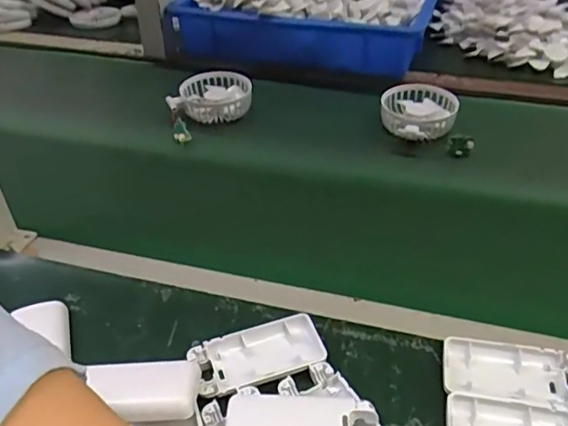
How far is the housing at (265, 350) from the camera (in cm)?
41.5
